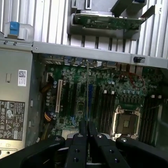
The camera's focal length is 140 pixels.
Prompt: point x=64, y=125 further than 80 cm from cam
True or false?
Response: false

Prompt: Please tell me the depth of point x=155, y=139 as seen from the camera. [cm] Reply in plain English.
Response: The depth of point x=155, y=139 is 41.5 cm.

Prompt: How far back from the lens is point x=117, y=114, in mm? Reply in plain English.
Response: The estimated depth of point x=117, y=114 from the camera is 395 mm.

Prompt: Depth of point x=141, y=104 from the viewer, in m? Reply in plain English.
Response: Point x=141, y=104 has a depth from the camera of 0.403 m.

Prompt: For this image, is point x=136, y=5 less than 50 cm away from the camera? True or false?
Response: true

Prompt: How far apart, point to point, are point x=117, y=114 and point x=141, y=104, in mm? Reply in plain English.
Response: Point x=117, y=114 and point x=141, y=104 sit about 74 mm from each other.

